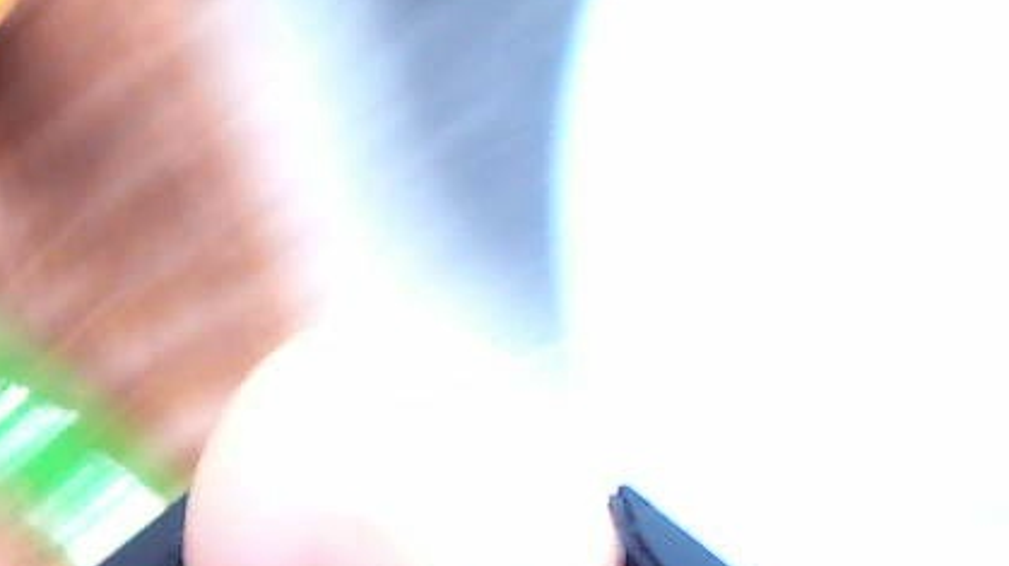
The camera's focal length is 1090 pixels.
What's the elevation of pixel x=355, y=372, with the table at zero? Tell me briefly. It's 18.8 cm up.
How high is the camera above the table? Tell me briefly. It's 27.9 cm up.
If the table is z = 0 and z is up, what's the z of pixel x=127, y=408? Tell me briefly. Its height is 1.7 cm.
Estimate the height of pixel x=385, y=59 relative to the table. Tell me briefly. Its height is 0.0 cm.
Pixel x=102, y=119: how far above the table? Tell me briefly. Its height is 3.9 cm.
